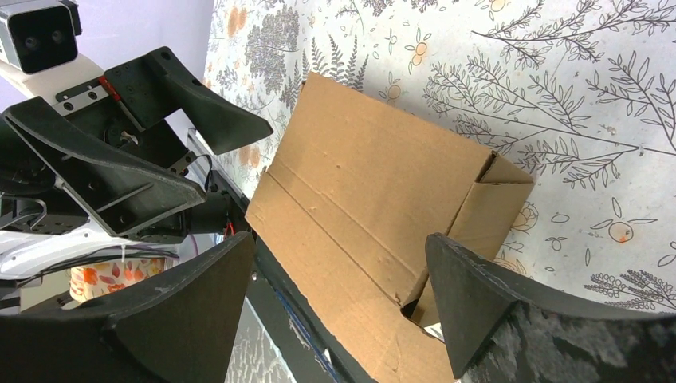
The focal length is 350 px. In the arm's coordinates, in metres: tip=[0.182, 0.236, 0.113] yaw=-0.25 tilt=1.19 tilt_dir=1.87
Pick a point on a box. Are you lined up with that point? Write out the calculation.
Box: at (376, 179)
Going straight down, the gripper lands at: (417, 232)
Error right in the image ≈ -0.031 m
Error up in the image ≈ 0.029 m
Image right, in the arm's axes = (cos(yaw), sin(yaw)) = (cos(-0.25), sin(-0.25)) = (0.969, -0.247)
Image up, in the arm's axes = (-sin(yaw), cos(yaw)) = (0.247, 0.969)
Move = error right × image right + error up × image up = -0.031 × (0.969, -0.247) + 0.029 × (0.247, 0.969) = (-0.023, 0.036) m
Target = tip + move = (0.182, 0.236) + (-0.023, 0.036) = (0.159, 0.272) m
Length of the move = √((-0.023)² + 0.036²) = 0.043 m
Lined up (within 0.02 m)? 0.043 ≥ 0.02, so no
